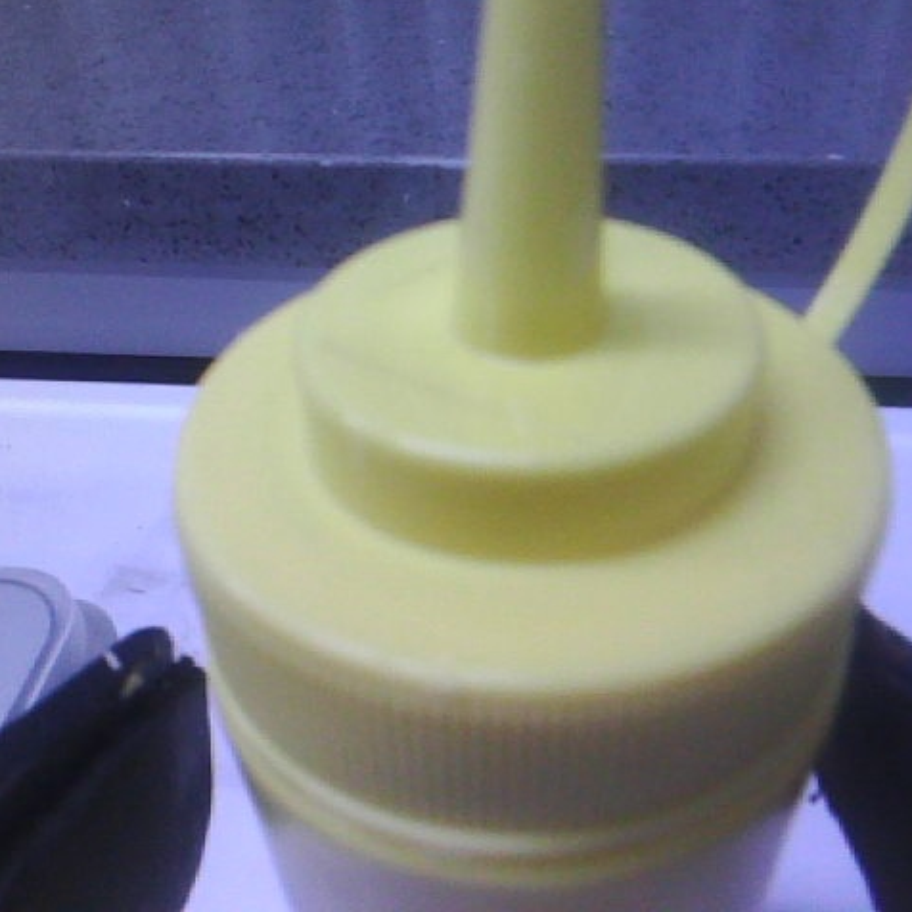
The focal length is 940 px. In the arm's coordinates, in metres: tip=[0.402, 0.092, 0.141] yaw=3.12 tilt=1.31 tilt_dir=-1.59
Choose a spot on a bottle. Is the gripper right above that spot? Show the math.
Bottle: pixel (537, 491)
Going straight down, the gripper lands at: (505, 689)
Error right in the image ≈ 0.004 m
Error up in the image ≈ -0.029 m (measured in the arm's xy plane; from this camera angle, the point appears above the landing spot)
Image right, in the arm's axes = (cos(yaw), sin(yaw)) = (cos(3.12), sin(3.12)) = (-1.000, 0.022)
Image up, in the arm's axes = (-sin(yaw), cos(yaw)) = (-0.022, -1.000)
Move = error right × image right + error up × image up = 0.004 × (-1.000, 0.022) + (-0.029) × (-0.022, -1.000) = (-0.003, 0.029) m
Target = tip + move = (0.402, 0.092) + (-0.003, 0.029) = (0.399, 0.121) m
Length of the move = √((-0.003)² + 0.029²) = 0.029 m
Lined up (within 0.02 m)? 0.029 ≥ 0.02, so no
